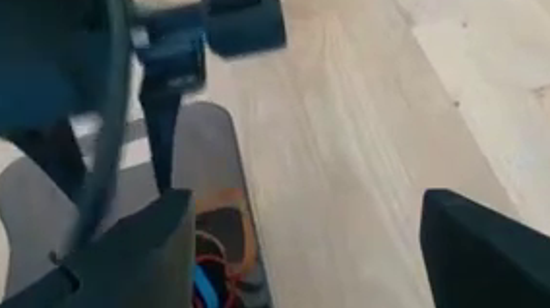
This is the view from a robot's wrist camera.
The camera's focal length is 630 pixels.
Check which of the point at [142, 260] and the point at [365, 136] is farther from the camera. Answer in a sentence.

Given the point at [142, 260] and the point at [365, 136], the farther one from the lens is the point at [365, 136].

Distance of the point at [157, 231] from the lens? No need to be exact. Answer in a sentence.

From where the picture was taken, the point at [157, 231] is about 86 mm away.

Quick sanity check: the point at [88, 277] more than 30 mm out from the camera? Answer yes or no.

yes

